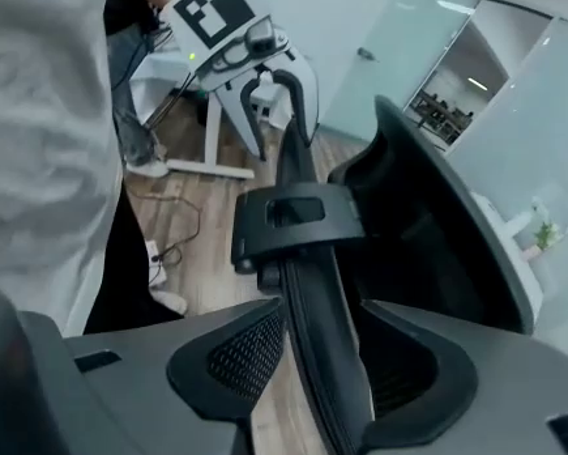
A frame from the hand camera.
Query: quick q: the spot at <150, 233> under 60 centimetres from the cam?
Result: No
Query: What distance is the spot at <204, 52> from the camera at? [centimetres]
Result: 15.2
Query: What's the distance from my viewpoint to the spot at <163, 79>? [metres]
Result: 0.651
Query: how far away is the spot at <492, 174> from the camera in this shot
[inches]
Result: 35.0
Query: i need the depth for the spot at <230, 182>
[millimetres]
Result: 1232
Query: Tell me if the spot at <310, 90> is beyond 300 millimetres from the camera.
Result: No
